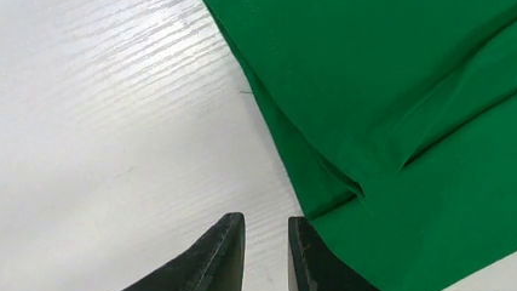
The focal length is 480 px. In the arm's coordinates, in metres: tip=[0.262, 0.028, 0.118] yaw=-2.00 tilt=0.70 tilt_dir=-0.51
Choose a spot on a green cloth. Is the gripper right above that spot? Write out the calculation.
Green cloth: at (451, 40)
Spot straight below the gripper: (260, 165)
Offset right in the image ≈ 0.097 m
Offset up in the image ≈ 0.065 m
Image right, in the arm's axes = (cos(yaw), sin(yaw)) = (cos(-2.00), sin(-2.00)) = (-0.416, -0.909)
Image up, in the arm's axes = (-sin(yaw), cos(yaw)) = (0.909, -0.416)
Move = offset right × image right + offset up × image up = 0.097 × (-0.416, -0.909) + 0.065 × (0.909, -0.416) = (0.019, -0.115) m
New position = tip + move = (0.262, 0.028) + (0.019, -0.115) = (0.281, -0.087) m
Distance to move = √(0.019² + (-0.115)²) = 0.117 m
Lined up (within 0.02 m)? 0.117 ≥ 0.02, so no
